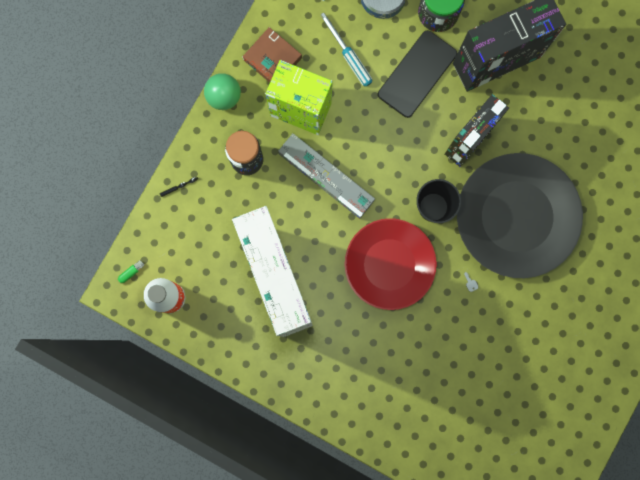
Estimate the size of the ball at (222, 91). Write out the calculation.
Real size ≈ 6.4 cm
Opposite edges: (222, 73), (222, 109)
Size in the image = 109 − 73 = 36 px
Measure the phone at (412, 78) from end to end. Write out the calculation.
Real size ≈ 15.8 cm
Opposite edges: (391, 107), (442, 40)
Size in the image = √((442 − 391)² + (107 − 40)²) = 84 px
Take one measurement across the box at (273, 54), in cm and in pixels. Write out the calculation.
Real size ≈ 7.6 cm
Opposite edges: (259, 72), (285, 41)
Size in the image = √((285 − 259)² + (72 − 41)²) = 40 px
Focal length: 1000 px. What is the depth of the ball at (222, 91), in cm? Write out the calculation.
Distance from the camera = focal length × real size ÷ size in the image = 1000 × 6.4 ÷ 36 = 177.8 cm
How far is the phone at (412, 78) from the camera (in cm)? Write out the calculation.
Distance from the camera = focal length × real size ÷ size in the image = 1000 × 15.8 ÷ 84 = 188.1 cm
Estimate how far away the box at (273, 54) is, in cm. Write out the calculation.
Distance from the camera = focal length × real size ÷ size in the image = 1000 × 7.6 ÷ 40 = 190.0 cm
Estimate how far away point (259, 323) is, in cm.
181.4
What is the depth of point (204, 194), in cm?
183.8
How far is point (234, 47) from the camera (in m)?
1.866
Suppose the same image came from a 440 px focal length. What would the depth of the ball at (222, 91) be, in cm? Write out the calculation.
Distance from the camera = focal length × real size ÷ size in the image = 440 × 6.4 ÷ 36 = 78.2 cm
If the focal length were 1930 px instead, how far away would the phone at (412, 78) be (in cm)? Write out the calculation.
Distance from the camera = focal length × real size ÷ size in the image = 1930 × 15.8 ÷ 84 = 363.0 cm
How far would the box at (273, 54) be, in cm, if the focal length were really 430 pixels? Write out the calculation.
Distance from the camera = focal length × real size ÷ size in the image = 430 × 7.6 ÷ 40 = 81.7 cm
